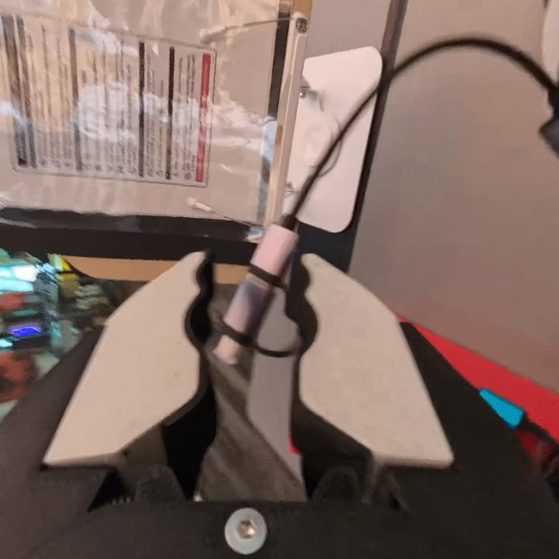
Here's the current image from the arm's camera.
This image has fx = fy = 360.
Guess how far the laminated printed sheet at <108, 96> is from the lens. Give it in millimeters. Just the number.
318
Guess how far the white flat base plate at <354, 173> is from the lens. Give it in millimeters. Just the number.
472
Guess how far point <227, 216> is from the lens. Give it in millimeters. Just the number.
391
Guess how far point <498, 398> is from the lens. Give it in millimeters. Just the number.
239
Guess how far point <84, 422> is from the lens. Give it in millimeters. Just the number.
66
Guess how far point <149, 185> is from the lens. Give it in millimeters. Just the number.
358
